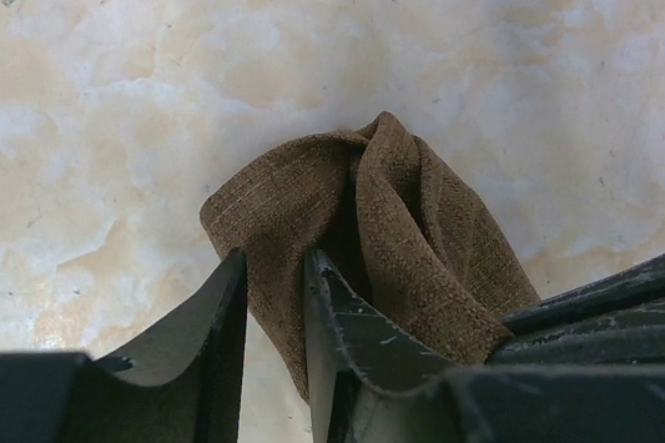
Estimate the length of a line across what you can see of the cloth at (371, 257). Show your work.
Real span ≈ 7.5 cm
Endpoints: (260, 323), (477, 196)
Span in the image = √((477 − 260)² + (323 − 196)²) = 251 px
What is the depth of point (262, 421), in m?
0.18
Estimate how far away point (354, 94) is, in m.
0.18
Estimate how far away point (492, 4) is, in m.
0.18
